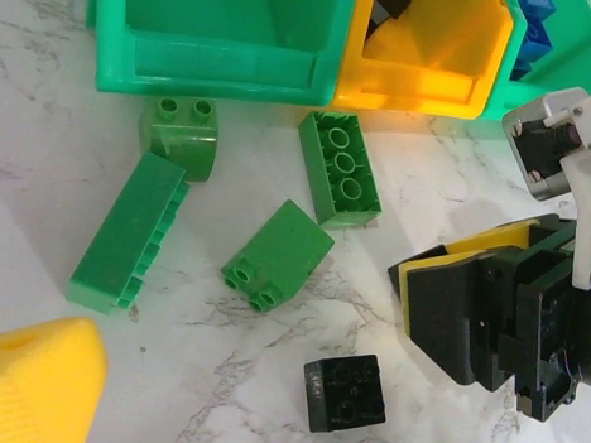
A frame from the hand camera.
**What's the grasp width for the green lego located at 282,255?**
0.031 m

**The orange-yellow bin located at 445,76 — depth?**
0.316 m

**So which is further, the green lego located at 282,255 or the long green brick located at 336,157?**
the long green brick

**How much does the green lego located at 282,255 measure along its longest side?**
0.048 m

